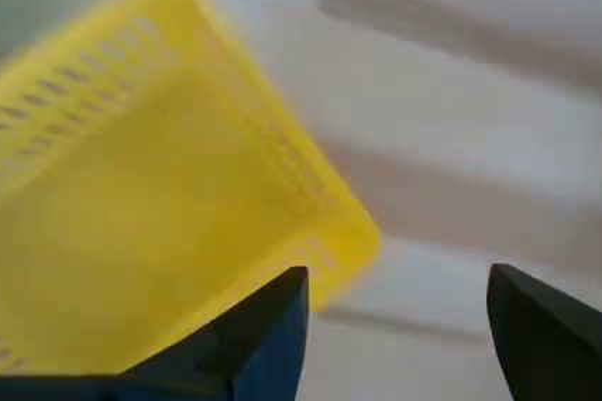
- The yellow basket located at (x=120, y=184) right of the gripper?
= no
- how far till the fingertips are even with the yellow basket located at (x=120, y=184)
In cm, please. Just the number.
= 8.8
